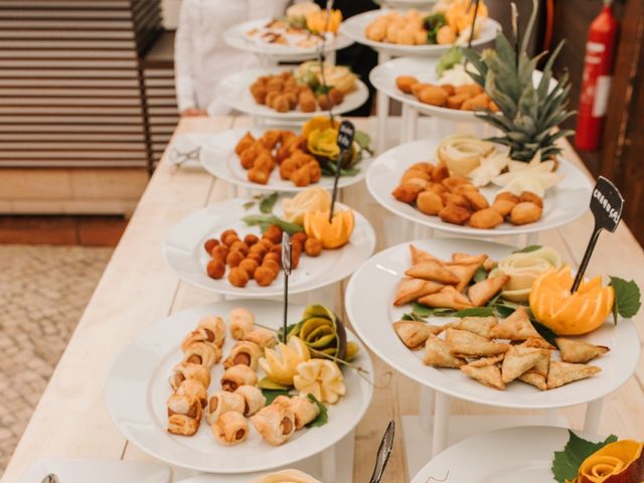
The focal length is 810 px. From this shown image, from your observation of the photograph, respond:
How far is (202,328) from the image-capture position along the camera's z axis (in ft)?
4.25

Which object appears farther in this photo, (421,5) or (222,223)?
(421,5)

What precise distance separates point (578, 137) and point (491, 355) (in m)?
2.53

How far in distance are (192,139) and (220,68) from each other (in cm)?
91

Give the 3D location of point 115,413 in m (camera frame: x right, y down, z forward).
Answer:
(-0.29, 0.24, 1.12)

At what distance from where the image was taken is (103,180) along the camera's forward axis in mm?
4348

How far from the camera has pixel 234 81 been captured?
7.64 feet

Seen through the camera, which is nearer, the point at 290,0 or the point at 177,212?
the point at 177,212

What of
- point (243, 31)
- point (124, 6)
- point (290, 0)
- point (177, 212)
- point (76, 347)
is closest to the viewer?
point (76, 347)

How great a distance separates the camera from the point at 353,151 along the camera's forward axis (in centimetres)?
188

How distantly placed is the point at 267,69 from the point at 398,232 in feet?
2.49

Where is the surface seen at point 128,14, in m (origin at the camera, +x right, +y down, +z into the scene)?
(-0.92, -1.08, 3.86)

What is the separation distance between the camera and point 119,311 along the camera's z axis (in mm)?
1709

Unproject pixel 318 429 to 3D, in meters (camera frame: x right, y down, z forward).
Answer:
(0.00, 0.26, 1.11)

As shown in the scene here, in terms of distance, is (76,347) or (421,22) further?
(421,22)

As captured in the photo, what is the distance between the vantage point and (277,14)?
304 cm

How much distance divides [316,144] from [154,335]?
0.70 meters

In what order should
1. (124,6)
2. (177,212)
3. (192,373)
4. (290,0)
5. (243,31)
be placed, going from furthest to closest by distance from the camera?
(124,6)
(290,0)
(243,31)
(177,212)
(192,373)

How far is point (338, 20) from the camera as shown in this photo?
2.50 metres

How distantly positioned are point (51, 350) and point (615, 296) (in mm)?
2577

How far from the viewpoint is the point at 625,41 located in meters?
3.03

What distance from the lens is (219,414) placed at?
112 centimetres

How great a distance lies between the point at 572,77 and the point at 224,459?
319 centimetres
